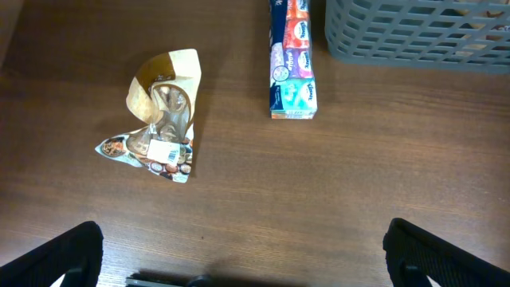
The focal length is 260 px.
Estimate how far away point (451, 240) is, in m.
0.394
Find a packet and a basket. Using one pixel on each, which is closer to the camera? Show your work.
Packet: at (154, 147), depth ≈ 40.5 cm
Basket: at (408, 33), depth ≈ 34.9 cm
Compare the depths: 34.9 < 40.5
Closer: basket
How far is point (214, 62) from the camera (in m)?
0.485
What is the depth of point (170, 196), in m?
0.434
